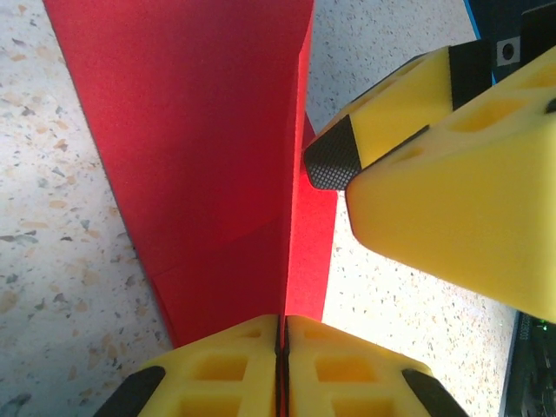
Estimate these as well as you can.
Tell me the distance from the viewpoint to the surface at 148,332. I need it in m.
That's 0.091 m.
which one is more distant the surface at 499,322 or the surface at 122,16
The surface at 499,322 is farther.
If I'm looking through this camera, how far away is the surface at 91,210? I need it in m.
Depth: 0.088 m.
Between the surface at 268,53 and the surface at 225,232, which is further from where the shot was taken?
Looks like the surface at 268,53.
